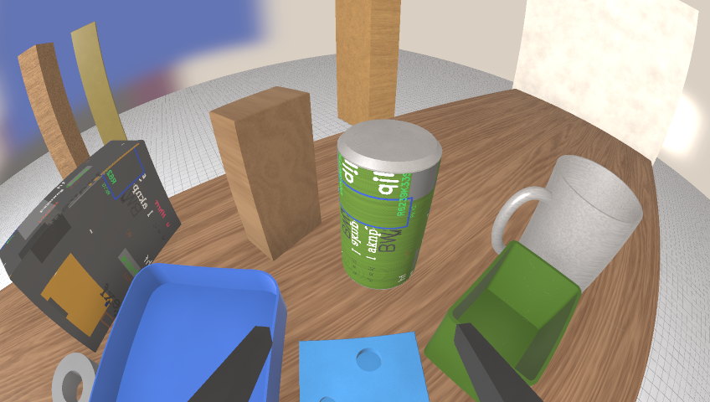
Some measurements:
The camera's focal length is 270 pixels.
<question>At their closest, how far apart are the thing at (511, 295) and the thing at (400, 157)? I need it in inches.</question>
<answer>2.0</answer>
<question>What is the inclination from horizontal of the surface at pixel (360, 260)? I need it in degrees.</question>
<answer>90</answer>
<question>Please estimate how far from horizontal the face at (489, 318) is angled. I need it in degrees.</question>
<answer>0</answer>
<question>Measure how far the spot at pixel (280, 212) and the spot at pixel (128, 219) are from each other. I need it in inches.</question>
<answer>6.0</answer>
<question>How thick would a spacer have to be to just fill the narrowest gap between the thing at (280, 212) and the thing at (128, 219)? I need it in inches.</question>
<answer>3.8</answer>
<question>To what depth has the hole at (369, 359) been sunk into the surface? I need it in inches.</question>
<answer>0.3</answer>
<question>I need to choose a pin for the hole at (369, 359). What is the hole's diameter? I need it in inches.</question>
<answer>0.7</answer>
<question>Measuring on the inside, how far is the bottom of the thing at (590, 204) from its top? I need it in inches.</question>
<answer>4.1</answer>
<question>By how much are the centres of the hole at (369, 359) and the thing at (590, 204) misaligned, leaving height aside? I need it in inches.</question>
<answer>7.5</answer>
